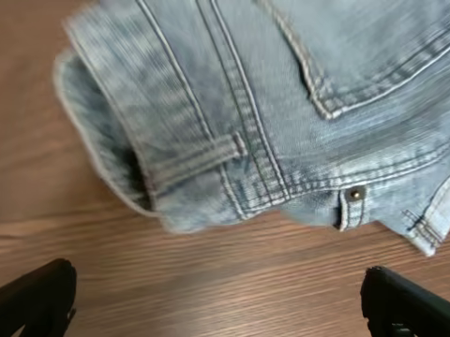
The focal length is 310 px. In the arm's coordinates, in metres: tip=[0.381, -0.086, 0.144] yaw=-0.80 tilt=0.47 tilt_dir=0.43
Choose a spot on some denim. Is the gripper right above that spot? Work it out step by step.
Denim: pixel (323, 110)
Going straight down, the gripper lands at: (187, 208)
Offset right in the picture ≈ 0.056 m
Offset up in the picture ≈ 0.062 m
Picture right, in the arm's axes = (cos(yaw), sin(yaw)) = (cos(-0.80), sin(-0.80)) = (0.697, -0.717)
Picture up, in the arm's axes = (-sin(yaw), cos(yaw)) = (0.717, 0.697)
Move = offset right · picture right + offset up · picture up = 0.056 · (0.697, -0.717) + 0.062 · (0.717, 0.697) = (0.083, 0.003) m
New position = tip + move = (0.381, -0.086) + (0.083, 0.003) = (0.464, -0.083) m
Length of the move = √(0.083² + 0.003²) = 0.083 m
Lined up (within 0.02 m)? 0.083 ≥ 0.02, so no
